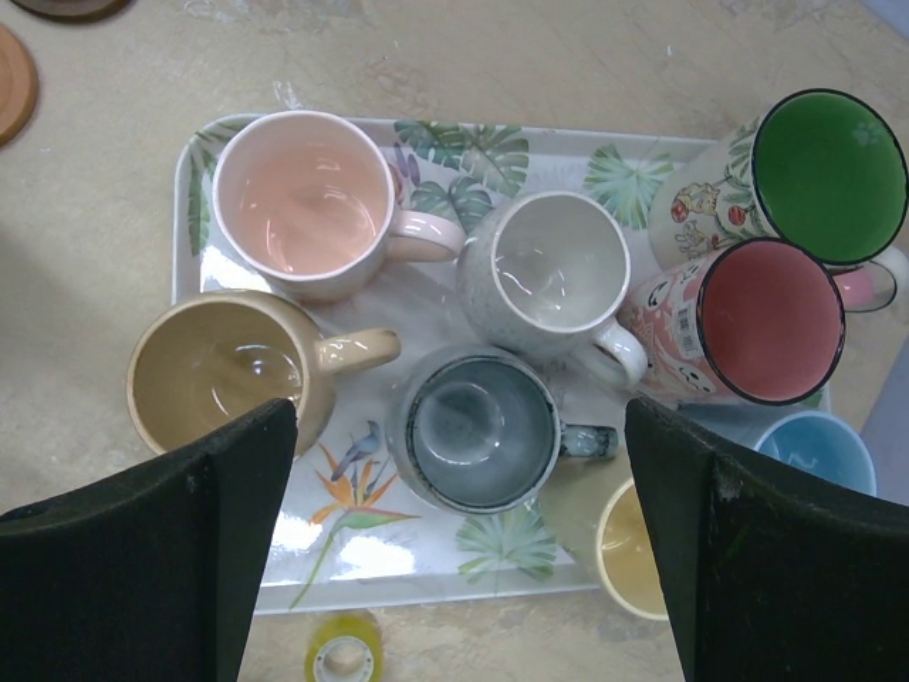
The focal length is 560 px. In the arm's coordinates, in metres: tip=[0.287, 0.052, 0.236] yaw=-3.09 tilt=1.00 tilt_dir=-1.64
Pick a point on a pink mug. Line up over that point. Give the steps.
Pink mug: pixel (740, 326)
Going straight down, the gripper lands at: (418, 404)
Error right in the image ~ 0.210 m
Error up in the image ~ 0.046 m
Image right, in the arm's axes = (cos(yaw), sin(yaw)) = (cos(-3.09), sin(-3.09)) = (-0.999, -0.052)
Image up, in the arm's axes = (-sin(yaw), cos(yaw)) = (0.052, -0.999)
Move = error right * image right + error up * image up = 0.210 * (-0.999, -0.052) + 0.046 * (0.052, -0.999) = (-0.207, -0.057) m
New position = tip + move = (0.287, 0.052) + (-0.207, -0.057) = (0.080, -0.005) m
Length of the move = sqrt((-0.207)**2 + (-0.057)**2) = 0.215 m
Lined up before moving (within 0.02 m)? 0.215 >= 0.02, so no
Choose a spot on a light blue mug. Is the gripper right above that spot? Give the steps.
Light blue mug: pixel (477, 436)
Going straight down, the gripper lands at: (418, 404)
Error right in the image ~ 0.045 m
Error up in the image ~ -0.022 m
Image right, in the arm's axes = (cos(yaw), sin(yaw)) = (cos(-3.09), sin(-3.09)) = (-0.999, -0.052)
Image up, in the arm's axes = (-sin(yaw), cos(yaw)) = (0.052, -0.999)
Move = error right * image right + error up * image up = 0.045 * (-0.999, -0.052) + (-0.022) * (0.052, -0.999) = (-0.046, 0.020) m
New position = tip + move = (0.287, 0.052) + (-0.046, 0.020) = (0.241, 0.072) m
Length of the move = sqrt((-0.046)**2 + 0.020**2) = 0.050 m
Lined up (within 0.02 m)? 0.050 >= 0.02, so no
